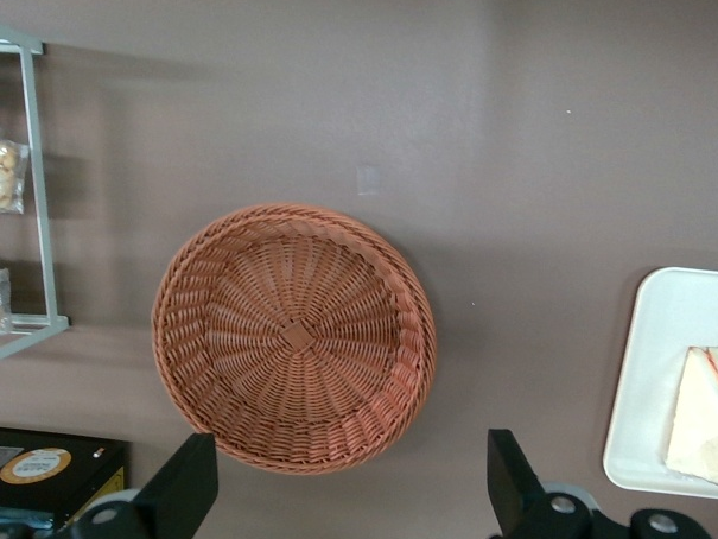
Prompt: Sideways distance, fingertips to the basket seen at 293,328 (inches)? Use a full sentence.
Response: The left-right offset of the basket seen at 293,328 with respect to the end effector is 3.4 in to the left.

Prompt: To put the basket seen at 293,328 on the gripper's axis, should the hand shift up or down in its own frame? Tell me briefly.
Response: It's down.

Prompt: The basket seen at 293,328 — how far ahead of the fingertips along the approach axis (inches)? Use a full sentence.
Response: Counting only the direction the gripper points, the basket seen at 293,328 is ahead of the jaw tips by 13.4 in.

